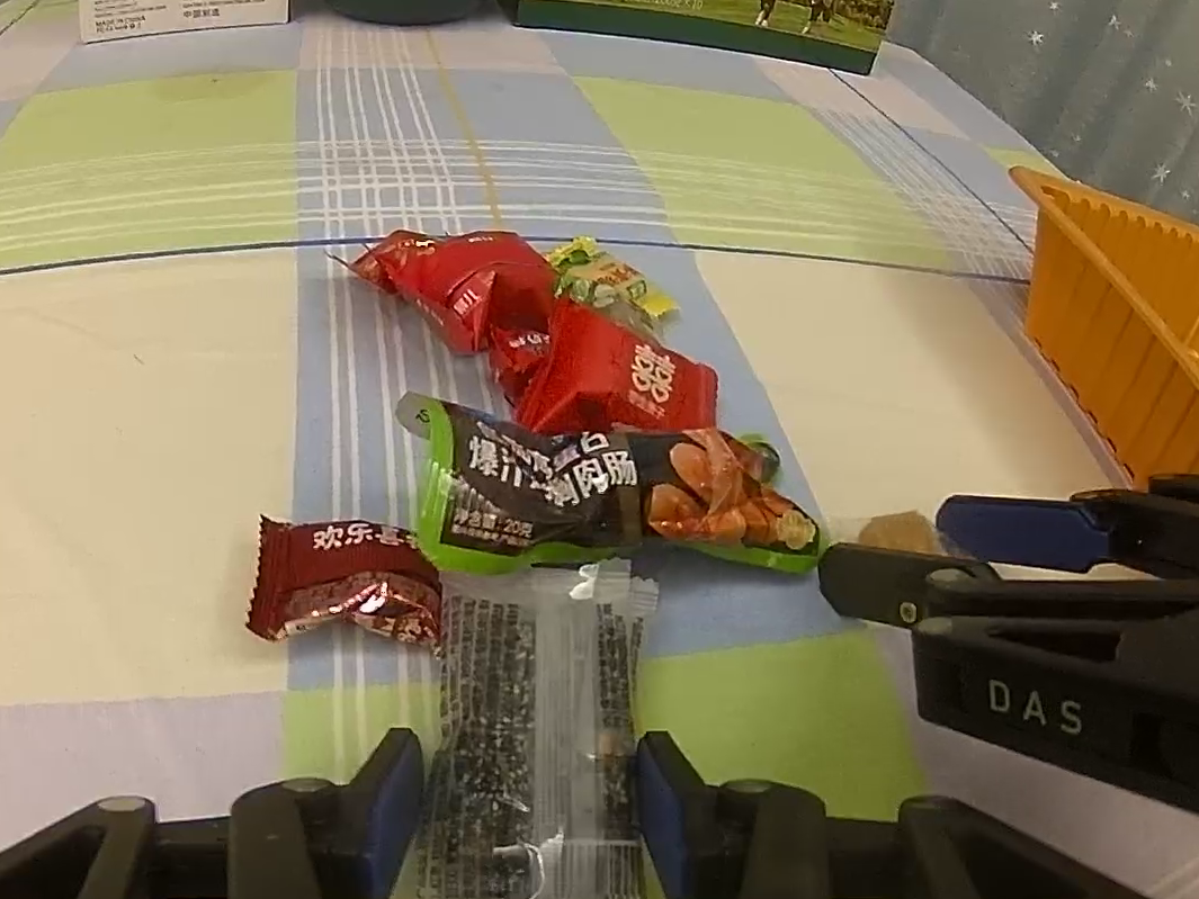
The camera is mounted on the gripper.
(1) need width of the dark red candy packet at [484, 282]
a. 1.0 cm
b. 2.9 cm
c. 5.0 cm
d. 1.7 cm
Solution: c.
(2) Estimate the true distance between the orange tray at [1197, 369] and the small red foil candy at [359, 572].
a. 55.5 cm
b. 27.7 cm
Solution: b.
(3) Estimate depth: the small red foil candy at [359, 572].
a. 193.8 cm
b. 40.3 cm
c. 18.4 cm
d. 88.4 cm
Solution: c.
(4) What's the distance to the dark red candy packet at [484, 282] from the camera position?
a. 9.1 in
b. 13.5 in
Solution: a.
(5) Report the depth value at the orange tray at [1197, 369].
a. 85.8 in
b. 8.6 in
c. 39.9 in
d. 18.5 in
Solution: b.
